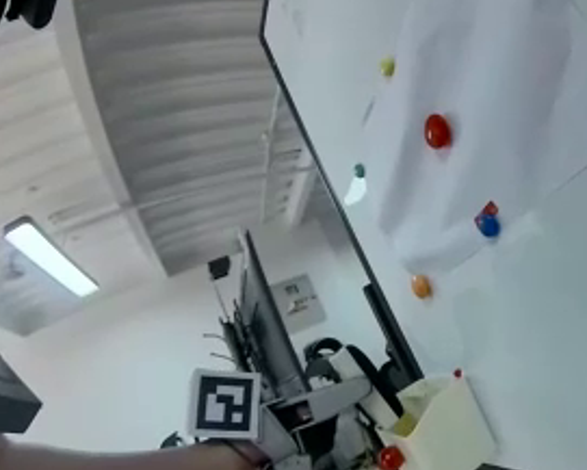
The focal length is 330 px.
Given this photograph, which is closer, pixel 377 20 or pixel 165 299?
pixel 377 20

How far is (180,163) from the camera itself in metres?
2.61

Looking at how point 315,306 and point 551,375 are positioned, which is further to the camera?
point 315,306

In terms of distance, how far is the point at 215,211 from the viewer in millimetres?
3309

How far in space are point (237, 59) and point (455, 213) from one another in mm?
2118

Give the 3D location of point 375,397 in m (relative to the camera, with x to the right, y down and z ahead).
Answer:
(0.081, 0.175, 0.323)

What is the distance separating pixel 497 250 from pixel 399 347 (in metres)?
0.26

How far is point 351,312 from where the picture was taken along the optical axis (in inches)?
128.84

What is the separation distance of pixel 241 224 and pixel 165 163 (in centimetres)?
128.2

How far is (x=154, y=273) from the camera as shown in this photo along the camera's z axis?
340.6 cm

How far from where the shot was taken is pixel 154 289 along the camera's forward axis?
11.099 feet

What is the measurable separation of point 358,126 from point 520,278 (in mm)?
274

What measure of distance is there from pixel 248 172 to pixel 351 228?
8.635 ft

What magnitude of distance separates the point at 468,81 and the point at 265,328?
1.24 m

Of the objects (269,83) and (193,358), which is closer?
(269,83)

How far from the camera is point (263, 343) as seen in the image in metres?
1.44

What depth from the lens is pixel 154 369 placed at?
9.784 ft

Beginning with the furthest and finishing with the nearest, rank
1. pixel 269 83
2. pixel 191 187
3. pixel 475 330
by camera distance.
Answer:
pixel 191 187 → pixel 269 83 → pixel 475 330

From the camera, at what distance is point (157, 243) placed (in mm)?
3220

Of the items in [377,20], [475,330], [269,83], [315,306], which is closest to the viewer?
[475,330]

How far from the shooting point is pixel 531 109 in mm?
180

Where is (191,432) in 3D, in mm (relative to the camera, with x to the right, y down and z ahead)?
(-104, 169, 280)

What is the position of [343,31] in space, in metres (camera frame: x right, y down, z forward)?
(0.043, -0.247, 0.393)
